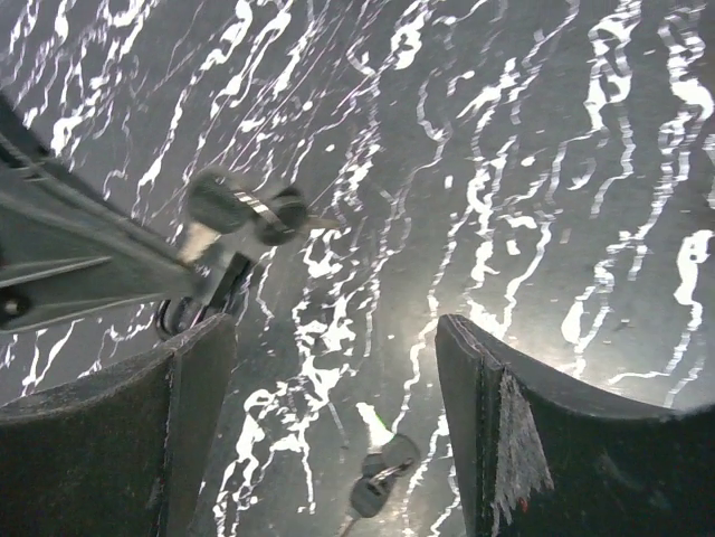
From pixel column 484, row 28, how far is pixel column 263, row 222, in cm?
29.0 centimetres.
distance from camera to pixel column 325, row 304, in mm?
330 millimetres.
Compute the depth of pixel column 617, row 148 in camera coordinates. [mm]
312 millimetres.
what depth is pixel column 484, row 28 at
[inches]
14.2 inches.
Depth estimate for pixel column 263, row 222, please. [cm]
18.7 centimetres.
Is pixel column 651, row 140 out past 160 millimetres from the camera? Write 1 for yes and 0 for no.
1
